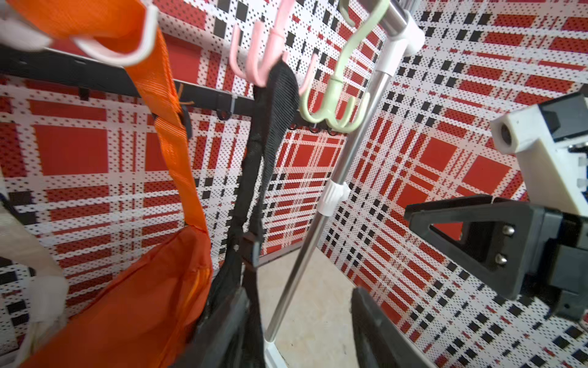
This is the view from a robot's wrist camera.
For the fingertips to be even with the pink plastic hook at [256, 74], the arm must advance 9.9 centimeters.
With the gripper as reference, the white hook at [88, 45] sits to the left.
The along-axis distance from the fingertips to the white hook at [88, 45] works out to 6.3 centimeters.
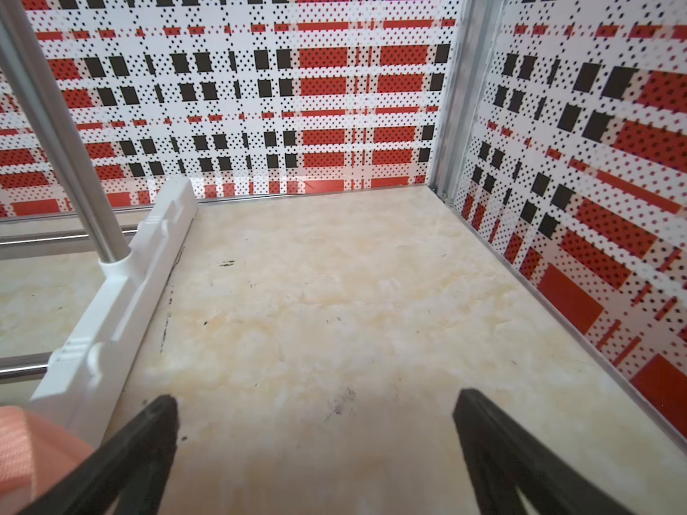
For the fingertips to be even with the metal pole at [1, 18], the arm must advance 12.6 centimeters.
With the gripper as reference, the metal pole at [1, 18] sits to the left.
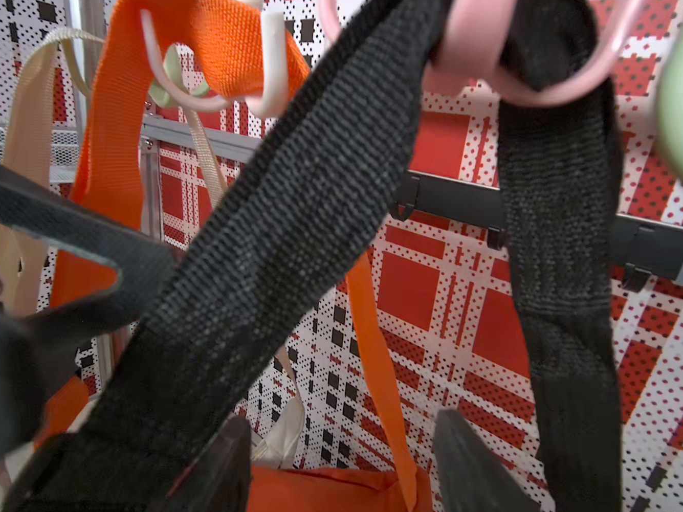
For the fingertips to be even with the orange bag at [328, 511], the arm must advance 8.4 centimeters.
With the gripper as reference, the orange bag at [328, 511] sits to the left.
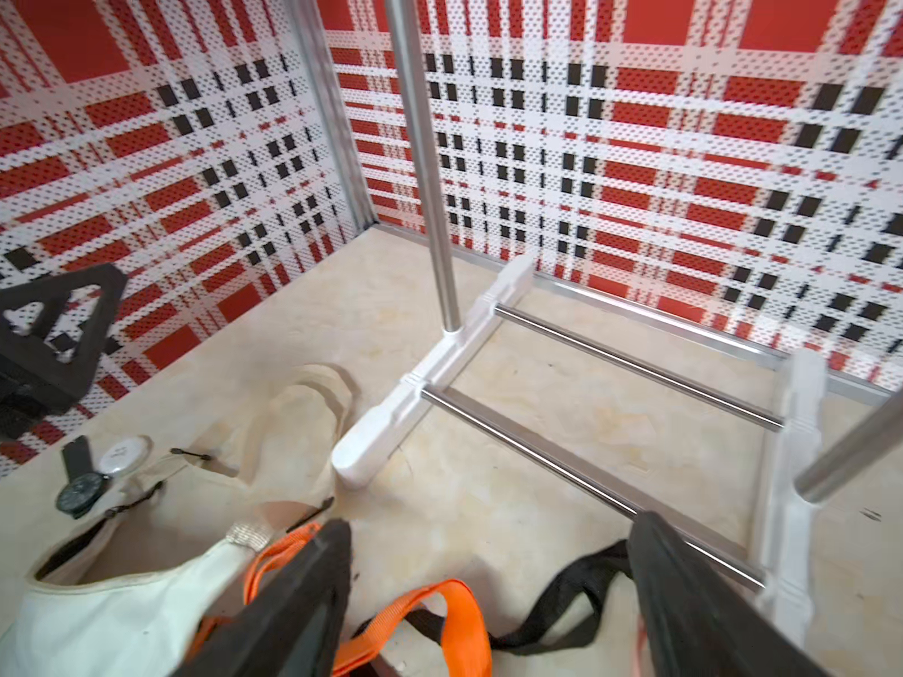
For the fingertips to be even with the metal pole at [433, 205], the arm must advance 31.8 centimeters.
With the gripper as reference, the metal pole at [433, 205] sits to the left.
